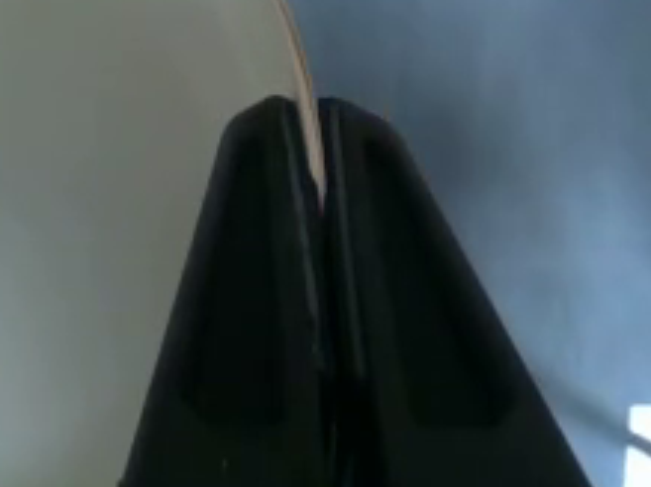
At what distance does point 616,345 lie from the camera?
3.000ft

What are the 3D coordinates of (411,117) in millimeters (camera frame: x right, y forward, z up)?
(77, 903, 118)

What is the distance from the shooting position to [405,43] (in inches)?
35.19

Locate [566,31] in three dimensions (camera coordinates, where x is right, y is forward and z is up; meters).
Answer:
(0.210, 0.866, 0.189)

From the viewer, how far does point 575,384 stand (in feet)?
3.046

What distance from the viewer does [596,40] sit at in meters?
0.863

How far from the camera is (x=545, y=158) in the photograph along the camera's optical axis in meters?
0.892

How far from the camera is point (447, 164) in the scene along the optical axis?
0.907m

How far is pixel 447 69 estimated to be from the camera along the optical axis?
892mm

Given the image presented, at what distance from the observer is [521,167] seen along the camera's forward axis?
897 mm

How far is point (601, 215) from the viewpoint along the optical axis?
0.892 m

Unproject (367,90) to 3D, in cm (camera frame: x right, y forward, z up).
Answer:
(3.7, 90.6, 14.4)
